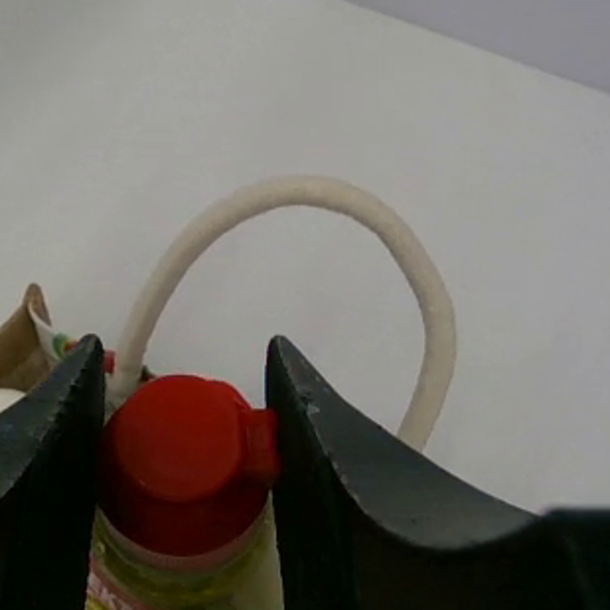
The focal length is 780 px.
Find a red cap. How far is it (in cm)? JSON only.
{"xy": [190, 464], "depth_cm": 11.0}
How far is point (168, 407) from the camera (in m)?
0.116
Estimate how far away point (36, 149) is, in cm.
57.1
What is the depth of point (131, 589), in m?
0.128
